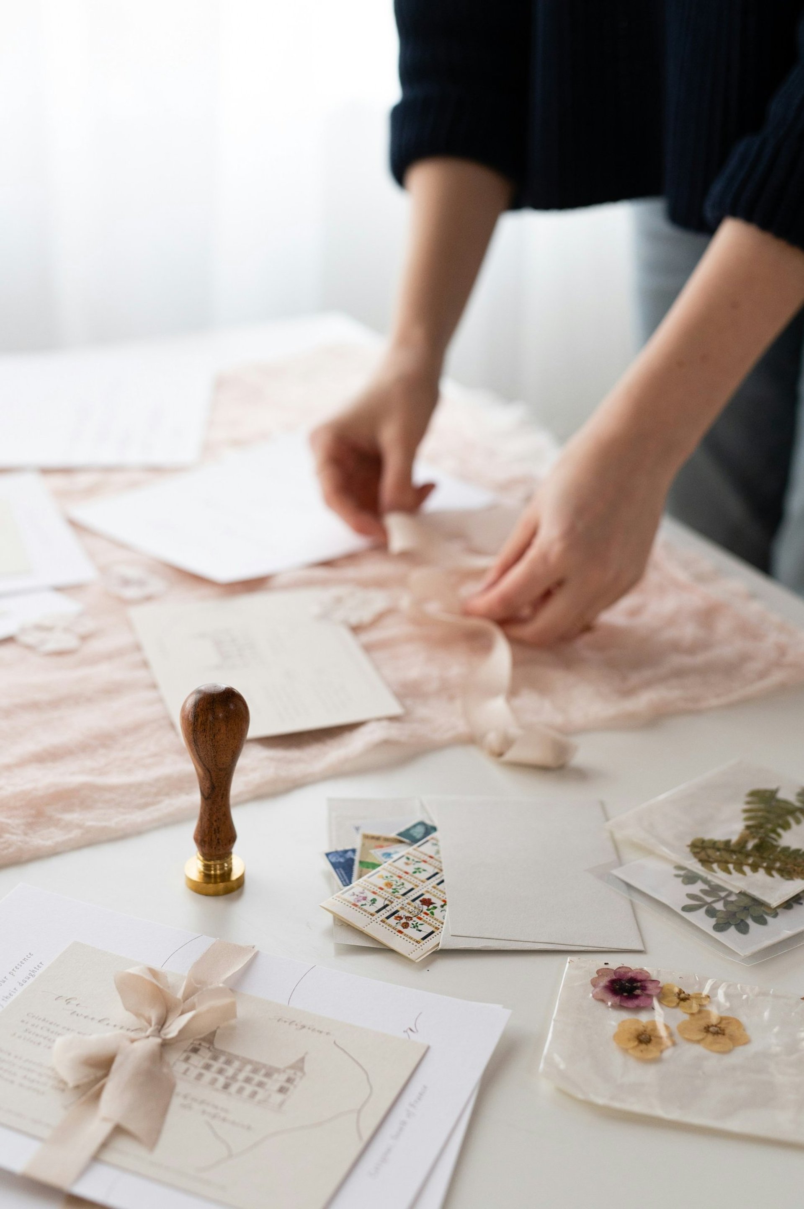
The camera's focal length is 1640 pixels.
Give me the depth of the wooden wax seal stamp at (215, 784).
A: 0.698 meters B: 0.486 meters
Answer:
A: 0.698 meters
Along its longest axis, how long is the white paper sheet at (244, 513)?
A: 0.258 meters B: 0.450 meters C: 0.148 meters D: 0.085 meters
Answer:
A: 0.258 meters
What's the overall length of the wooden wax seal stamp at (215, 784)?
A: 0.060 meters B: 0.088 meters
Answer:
B: 0.088 meters
